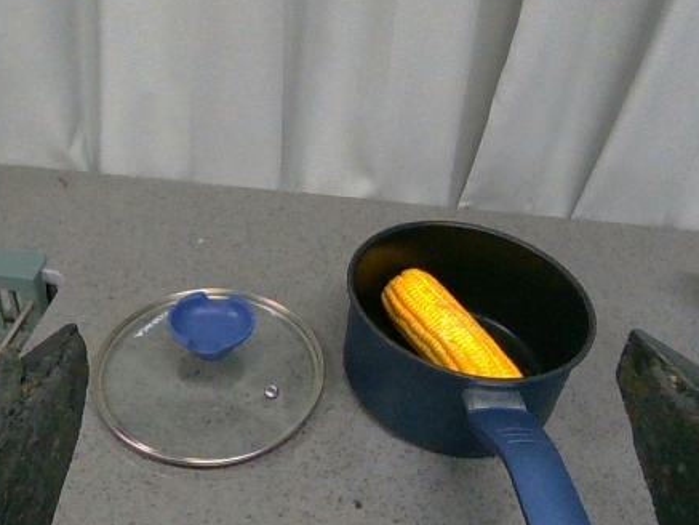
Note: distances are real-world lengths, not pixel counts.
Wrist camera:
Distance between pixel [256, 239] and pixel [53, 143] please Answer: About 26.6 cm.
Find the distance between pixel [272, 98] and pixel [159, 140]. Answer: Just about 13.8 cm.
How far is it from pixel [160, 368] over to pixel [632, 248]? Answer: Roughly 50.1 cm in a straight line.
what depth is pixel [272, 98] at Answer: It's roughly 64.6 cm from the lens.
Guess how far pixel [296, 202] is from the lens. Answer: It's about 69.6 cm away.
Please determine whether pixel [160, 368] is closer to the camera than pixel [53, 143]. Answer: Yes
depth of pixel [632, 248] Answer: Roughly 69.8 cm from the viewpoint.
